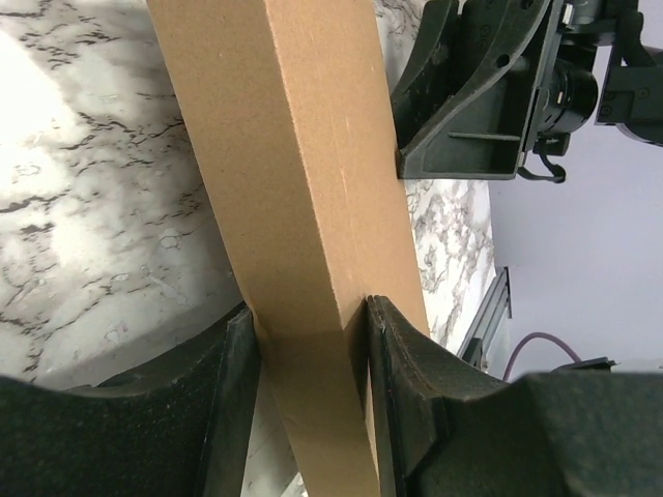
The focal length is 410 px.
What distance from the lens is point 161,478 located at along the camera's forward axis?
0.066 meters

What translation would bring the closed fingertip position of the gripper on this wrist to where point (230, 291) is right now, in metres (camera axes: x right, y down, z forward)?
(-0.033, -0.004, 0.007)

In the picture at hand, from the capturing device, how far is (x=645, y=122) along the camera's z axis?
25.2 centimetres

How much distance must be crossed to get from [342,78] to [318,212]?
0.186 feet

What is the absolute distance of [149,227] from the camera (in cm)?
12.7

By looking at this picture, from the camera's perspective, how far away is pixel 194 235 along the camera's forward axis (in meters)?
0.142

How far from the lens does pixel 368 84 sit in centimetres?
16.9

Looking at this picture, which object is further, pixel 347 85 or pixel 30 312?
pixel 347 85

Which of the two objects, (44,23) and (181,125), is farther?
(181,125)

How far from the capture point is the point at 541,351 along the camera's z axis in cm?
66.6

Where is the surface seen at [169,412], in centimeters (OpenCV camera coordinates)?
(-2.7, 2.6, 6.5)

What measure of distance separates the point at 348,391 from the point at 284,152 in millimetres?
73

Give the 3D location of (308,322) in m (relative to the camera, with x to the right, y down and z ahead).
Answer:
(-0.008, 0.020, 0.118)

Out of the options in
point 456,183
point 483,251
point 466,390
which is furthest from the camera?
point 483,251

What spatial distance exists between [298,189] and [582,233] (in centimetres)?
60.3

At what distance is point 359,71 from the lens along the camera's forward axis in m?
0.159

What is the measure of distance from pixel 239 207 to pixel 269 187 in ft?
0.034

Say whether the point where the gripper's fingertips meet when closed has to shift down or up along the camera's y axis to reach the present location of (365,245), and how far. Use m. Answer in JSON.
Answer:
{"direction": "up", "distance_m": 0.021}

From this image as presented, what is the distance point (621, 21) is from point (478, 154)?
12.1 cm

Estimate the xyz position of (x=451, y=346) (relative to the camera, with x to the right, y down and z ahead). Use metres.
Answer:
(0.117, 0.094, 0.411)

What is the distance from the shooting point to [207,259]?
14.7cm

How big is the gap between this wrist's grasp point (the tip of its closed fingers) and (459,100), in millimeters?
136

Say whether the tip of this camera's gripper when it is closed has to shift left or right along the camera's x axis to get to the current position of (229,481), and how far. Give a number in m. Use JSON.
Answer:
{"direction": "left", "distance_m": 0.020}

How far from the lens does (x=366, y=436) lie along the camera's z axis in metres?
0.130

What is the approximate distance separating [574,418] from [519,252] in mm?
660

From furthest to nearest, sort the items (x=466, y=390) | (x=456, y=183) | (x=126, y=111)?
(x=456, y=183) > (x=126, y=111) > (x=466, y=390)

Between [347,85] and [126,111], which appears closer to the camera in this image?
[126,111]
